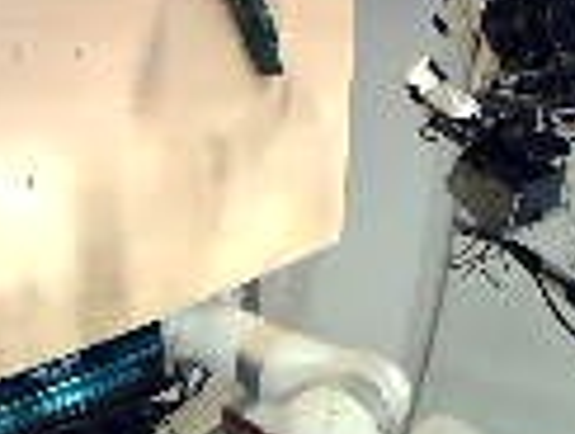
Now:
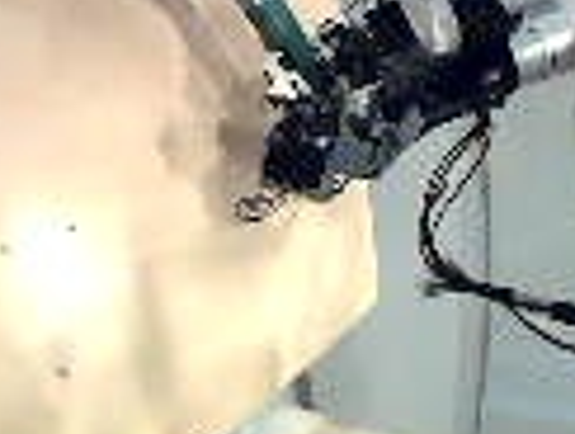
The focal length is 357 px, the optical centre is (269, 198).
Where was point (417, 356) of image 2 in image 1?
[367, 324]
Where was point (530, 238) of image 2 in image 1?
hidden
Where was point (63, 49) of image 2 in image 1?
out of view
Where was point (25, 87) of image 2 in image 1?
out of view
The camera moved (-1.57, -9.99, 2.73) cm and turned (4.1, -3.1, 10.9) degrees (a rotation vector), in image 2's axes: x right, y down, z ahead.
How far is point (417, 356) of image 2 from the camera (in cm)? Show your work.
Same point in image 1: (367, 324)
Lens distortion: too large to triangulate
Depth by eye: about 116.5 cm
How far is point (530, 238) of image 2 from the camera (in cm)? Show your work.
Same point in image 1: hidden, so can't triangulate
Depth by eye: about 87.5 cm
